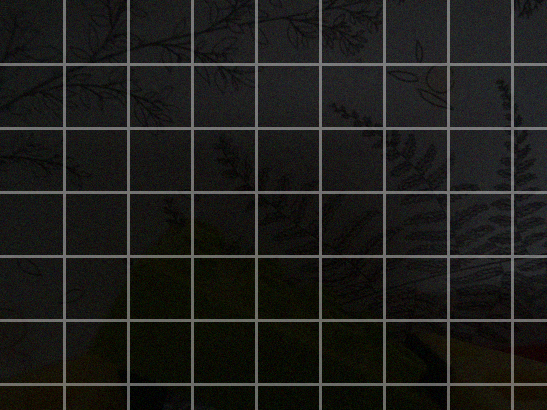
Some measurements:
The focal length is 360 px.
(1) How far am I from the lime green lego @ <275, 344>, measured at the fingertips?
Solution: 3.2 centimeters
